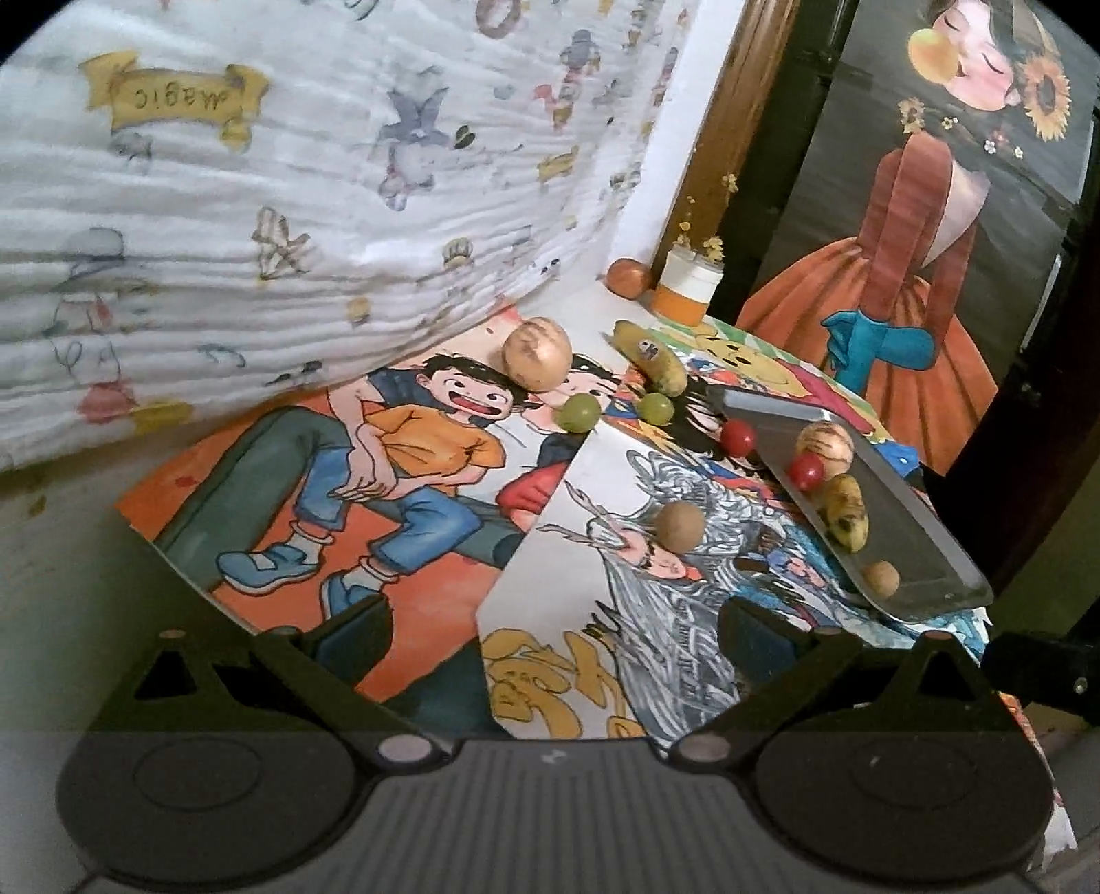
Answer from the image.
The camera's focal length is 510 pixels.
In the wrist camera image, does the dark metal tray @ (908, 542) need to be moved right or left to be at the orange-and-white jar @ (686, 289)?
left

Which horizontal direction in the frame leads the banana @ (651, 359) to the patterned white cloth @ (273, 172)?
left

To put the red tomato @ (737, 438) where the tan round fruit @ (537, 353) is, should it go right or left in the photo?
left

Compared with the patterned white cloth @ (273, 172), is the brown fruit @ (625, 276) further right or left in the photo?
right

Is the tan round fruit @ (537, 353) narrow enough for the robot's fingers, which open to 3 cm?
no

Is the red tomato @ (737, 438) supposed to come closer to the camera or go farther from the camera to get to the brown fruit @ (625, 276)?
farther

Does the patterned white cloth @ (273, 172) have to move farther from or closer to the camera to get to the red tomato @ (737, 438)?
farther

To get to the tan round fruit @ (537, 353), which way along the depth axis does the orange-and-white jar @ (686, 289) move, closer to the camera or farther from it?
closer

